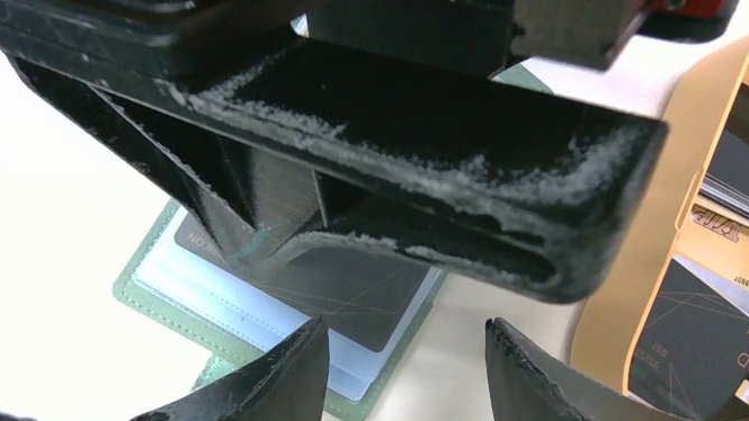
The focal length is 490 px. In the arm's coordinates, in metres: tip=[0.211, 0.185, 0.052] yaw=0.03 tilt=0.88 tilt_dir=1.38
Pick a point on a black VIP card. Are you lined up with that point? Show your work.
Black VIP card: pixel (710, 360)
Where the gripper would land if it went straight down: (378, 310)
Gap right in the picture ≈ 0.138 m
Gap up in the picture ≈ -0.023 m
Picture right, in the arm's axes = (cos(yaw), sin(yaw)) = (cos(0.03), sin(0.03)) = (1.000, 0.030)
Picture up, in the arm's axes = (-sin(yaw), cos(yaw)) = (-0.030, 1.000)
Move = gap right × picture right + gap up × picture up = 0.138 × (1.000, 0.030) + (-0.023) × (-0.030, 1.000) = (0.139, -0.019) m
New position = tip + move = (0.211, 0.185) + (0.139, -0.019) = (0.350, 0.166) m
Distance to move = √(0.139² + (-0.019)²) = 0.140 m
Lined up (within 0.02 m)? 0.140 ≥ 0.02, so no
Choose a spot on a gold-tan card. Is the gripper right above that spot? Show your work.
Gold-tan card: pixel (720, 244)
Where the gripper would land if it went straight down: (378, 310)
Gap right in the picture ≈ 0.155 m
Gap up in the picture ≈ 0.026 m
Picture right, in the arm's axes = (cos(yaw), sin(yaw)) = (cos(0.03), sin(0.03)) = (1.000, 0.030)
Picture up, in the arm's axes = (-sin(yaw), cos(yaw)) = (-0.030, 1.000)
Move = gap right × picture right + gap up × picture up = 0.155 × (1.000, 0.030) + 0.026 × (-0.030, 1.000) = (0.154, 0.031) m
New position = tip + move = (0.211, 0.185) + (0.154, 0.031) = (0.365, 0.216) m
Distance to move = √(0.154² + 0.031²) = 0.157 m
Lined up (within 0.02 m)? 0.157 ≥ 0.02, so no
